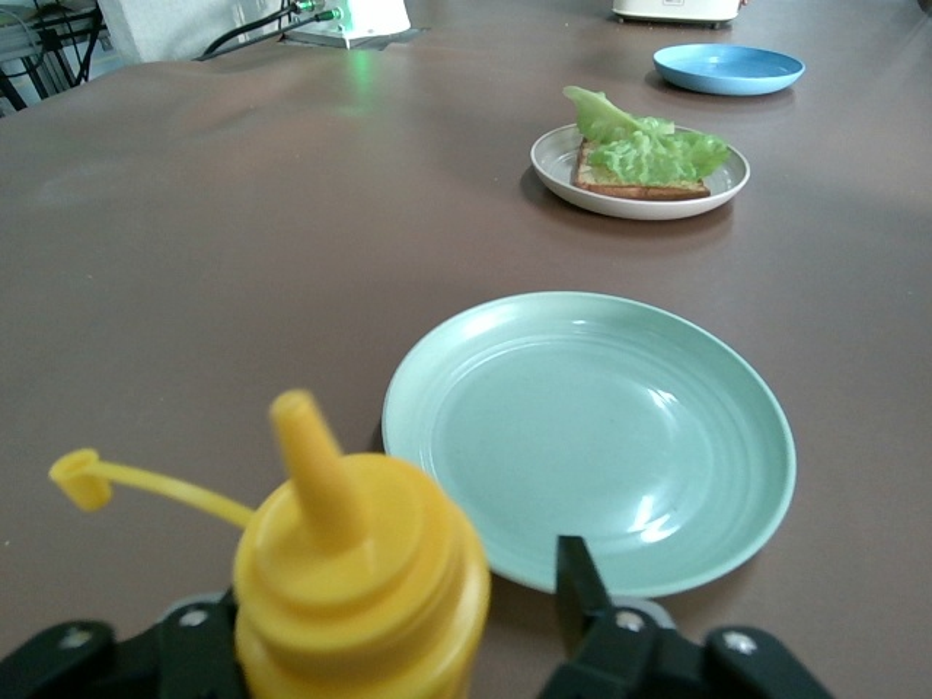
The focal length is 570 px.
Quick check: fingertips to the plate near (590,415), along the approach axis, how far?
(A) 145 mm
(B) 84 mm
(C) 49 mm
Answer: A
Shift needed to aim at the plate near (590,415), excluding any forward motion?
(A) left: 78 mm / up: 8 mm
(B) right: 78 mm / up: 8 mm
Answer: B
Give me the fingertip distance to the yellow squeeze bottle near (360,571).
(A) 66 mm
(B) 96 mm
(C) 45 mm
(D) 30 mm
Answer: A
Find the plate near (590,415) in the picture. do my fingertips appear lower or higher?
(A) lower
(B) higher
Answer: A
